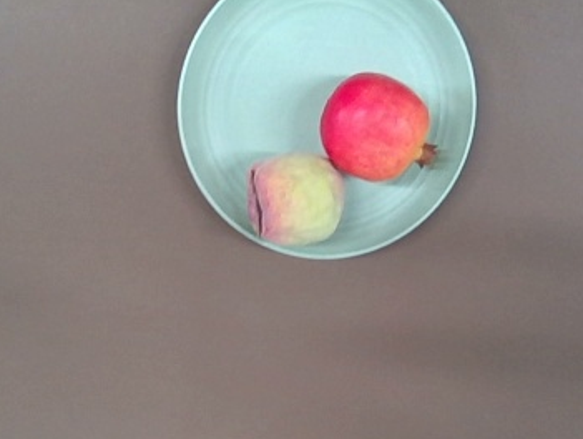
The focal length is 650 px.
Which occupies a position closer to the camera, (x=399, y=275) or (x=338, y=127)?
(x=338, y=127)

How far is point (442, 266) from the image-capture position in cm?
55.2

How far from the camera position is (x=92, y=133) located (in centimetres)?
53.2

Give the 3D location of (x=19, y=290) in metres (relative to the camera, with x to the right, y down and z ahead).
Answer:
(-0.241, 0.063, 0.562)

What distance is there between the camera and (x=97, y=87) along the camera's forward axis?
1.717 feet

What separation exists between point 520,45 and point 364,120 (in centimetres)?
15.7

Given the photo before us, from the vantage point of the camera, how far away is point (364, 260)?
1.813 ft

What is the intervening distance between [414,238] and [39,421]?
1.279 ft

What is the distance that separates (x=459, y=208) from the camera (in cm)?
54.1

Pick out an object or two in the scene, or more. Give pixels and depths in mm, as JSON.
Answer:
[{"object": "green plate", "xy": [263, 54], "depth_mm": 513}]

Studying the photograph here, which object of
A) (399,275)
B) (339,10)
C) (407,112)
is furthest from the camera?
(399,275)

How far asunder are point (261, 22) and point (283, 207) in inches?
5.90

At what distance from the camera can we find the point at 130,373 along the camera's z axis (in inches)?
22.80

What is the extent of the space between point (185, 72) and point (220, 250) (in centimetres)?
14.8

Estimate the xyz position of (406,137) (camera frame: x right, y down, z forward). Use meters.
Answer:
(0.078, -0.055, 0.448)

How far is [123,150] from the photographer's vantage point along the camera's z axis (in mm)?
534

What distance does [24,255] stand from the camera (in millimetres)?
555
